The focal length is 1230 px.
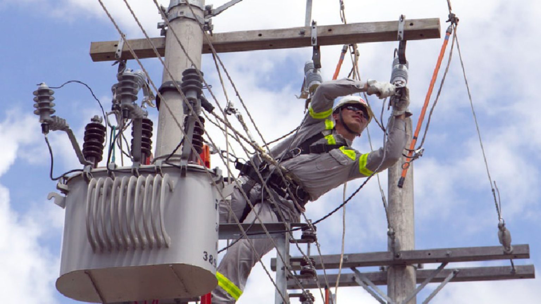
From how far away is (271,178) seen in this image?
31.3 feet

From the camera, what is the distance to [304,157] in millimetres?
9766

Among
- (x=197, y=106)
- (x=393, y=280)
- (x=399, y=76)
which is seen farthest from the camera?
(x=393, y=280)

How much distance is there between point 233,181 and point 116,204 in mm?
2083

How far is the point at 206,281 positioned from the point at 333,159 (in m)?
2.74

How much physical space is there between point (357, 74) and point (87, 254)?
5372mm

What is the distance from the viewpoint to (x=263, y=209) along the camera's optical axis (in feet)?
30.9

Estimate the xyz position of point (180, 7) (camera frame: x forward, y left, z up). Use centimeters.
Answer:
(888, 65, 105)

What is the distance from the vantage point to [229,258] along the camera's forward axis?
902cm

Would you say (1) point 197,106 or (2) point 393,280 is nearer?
(1) point 197,106

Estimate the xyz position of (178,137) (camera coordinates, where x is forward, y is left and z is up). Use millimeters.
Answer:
(8117, 612, 97)

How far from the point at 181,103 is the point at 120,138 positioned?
52 centimetres

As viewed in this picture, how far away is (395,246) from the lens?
37.8 feet

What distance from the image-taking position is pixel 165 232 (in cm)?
701

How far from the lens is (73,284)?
7.27 meters

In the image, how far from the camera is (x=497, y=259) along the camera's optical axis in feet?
38.3

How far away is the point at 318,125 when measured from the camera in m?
9.95

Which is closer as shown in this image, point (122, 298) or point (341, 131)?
point (122, 298)

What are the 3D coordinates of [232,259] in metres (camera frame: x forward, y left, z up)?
(9.02, 0.28, -0.79)

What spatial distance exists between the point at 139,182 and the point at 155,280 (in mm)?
589

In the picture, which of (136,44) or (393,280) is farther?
(393,280)

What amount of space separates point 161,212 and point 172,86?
1.47 m

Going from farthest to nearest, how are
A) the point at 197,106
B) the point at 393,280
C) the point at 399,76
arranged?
the point at 393,280
the point at 399,76
the point at 197,106
